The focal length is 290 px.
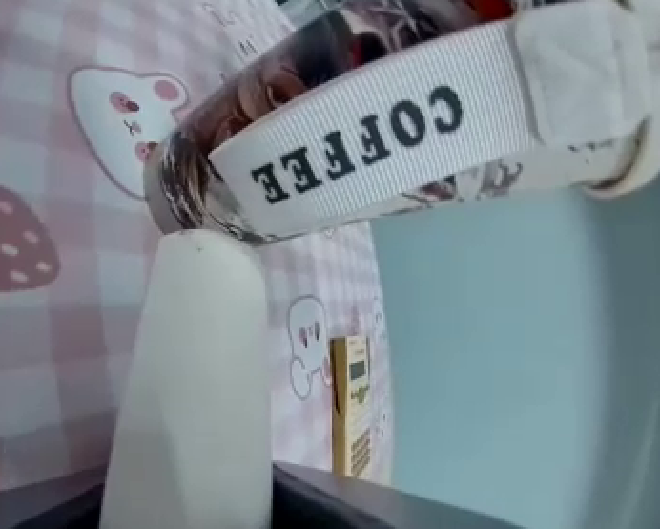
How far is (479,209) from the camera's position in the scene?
2.810 ft

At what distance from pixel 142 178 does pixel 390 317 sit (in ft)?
2.87

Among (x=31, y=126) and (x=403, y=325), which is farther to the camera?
(x=403, y=325)

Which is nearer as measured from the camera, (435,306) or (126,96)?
(126,96)

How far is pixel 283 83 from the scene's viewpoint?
0.307ft

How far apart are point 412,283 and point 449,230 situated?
185 mm

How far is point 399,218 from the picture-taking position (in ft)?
3.08

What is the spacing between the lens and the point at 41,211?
0.07m

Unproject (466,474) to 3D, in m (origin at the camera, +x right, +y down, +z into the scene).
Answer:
(0.472, 0.606, 0.782)

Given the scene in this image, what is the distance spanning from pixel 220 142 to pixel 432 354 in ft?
2.92

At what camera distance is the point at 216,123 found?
0.10 meters

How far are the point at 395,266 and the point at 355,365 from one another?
0.68 m

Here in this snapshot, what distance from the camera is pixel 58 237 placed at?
2.80 inches

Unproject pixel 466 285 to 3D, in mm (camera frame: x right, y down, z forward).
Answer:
(390, 50, 854)

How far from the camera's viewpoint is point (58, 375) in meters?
0.06

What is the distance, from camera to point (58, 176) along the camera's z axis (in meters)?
0.07

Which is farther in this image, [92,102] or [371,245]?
[371,245]
